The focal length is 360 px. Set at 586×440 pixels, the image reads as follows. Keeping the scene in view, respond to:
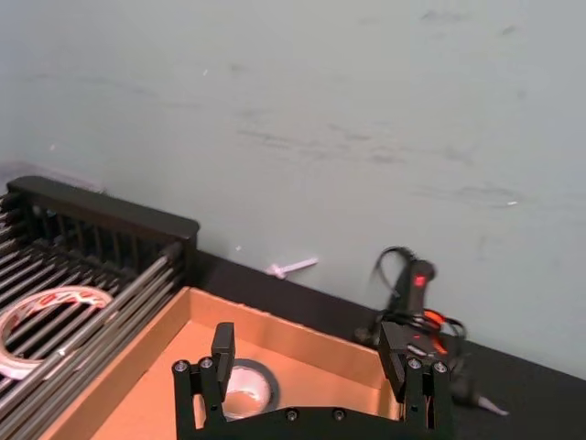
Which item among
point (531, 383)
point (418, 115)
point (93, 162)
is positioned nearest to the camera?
point (418, 115)

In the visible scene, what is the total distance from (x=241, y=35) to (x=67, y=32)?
221 mm

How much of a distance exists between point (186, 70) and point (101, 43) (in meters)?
0.111

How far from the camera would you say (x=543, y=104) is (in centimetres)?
27.4

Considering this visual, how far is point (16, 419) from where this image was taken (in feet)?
0.641

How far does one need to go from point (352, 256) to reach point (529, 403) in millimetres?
207

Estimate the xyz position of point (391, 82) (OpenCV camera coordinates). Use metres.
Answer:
(0.082, -0.121, 0.306)

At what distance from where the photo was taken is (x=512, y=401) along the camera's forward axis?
318mm

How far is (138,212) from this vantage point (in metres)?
0.349

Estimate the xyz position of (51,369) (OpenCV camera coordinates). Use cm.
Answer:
(-14.4, 8.5, 21.0)

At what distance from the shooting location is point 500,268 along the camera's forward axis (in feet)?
1.120

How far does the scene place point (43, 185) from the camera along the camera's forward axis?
37.1 cm

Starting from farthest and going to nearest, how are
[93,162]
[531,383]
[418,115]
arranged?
[93,162], [531,383], [418,115]

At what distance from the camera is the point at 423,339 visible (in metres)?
0.312

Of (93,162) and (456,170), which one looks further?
(93,162)

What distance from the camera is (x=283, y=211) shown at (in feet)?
1.316

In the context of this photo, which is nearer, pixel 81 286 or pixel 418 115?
pixel 418 115

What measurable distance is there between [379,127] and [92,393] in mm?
304

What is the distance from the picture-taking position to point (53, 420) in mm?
221

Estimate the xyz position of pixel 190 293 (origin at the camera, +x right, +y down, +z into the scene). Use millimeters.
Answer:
(-98, 64, 338)

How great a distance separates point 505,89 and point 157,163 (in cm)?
36.8

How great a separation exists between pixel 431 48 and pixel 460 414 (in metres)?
0.301

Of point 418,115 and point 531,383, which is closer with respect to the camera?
point 418,115
